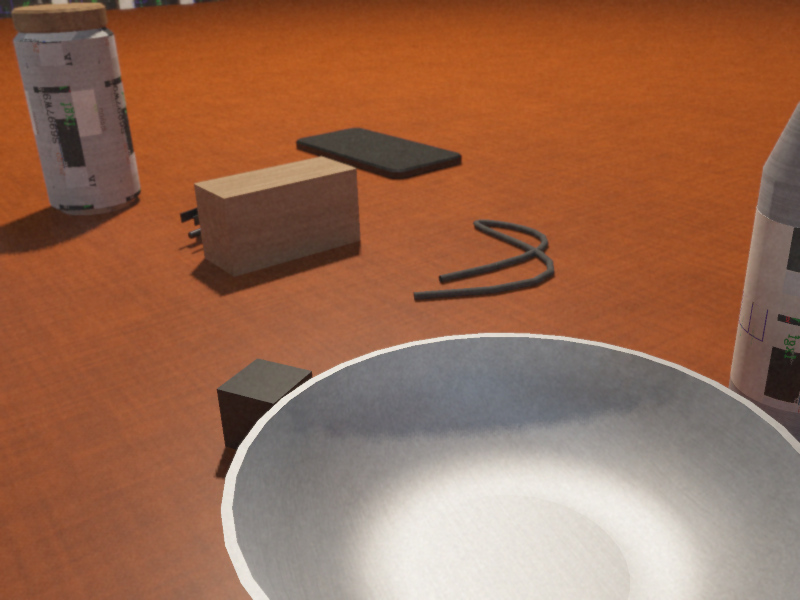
**What is the true 3D distance from the spot at column 423, row 527 to the phone @ column 379, row 152?**
486 mm.

**Can you tell how much farther the camera is from the phone @ column 379, row 152 than from the jar @ column 77, row 106?**
145 mm.

**How distant is the jar @ column 77, row 106 from the block @ column 277, row 214?**
190 mm.

**Figure out the depth difference between the spot at column 342, row 21 and the closer spot at column 404, row 491**
1609 mm.

**Compare the depth of the block @ column 277, row 214 and the spot at column 406, row 85; which is closer to the camera?**
The block @ column 277, row 214.

**Kindly provide the distance between the spot at column 406, row 85 and the spot at column 386, row 593.**
902 mm.

**From where this photo was taken, how far away is the spot at column 692, row 403?**
273 mm.

